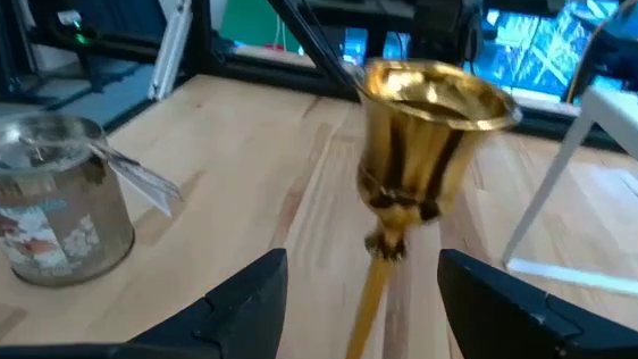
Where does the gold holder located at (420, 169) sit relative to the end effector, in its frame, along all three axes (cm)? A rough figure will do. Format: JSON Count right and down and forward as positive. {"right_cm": 1, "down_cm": -4, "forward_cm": -3}
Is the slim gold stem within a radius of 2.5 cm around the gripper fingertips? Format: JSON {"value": true}
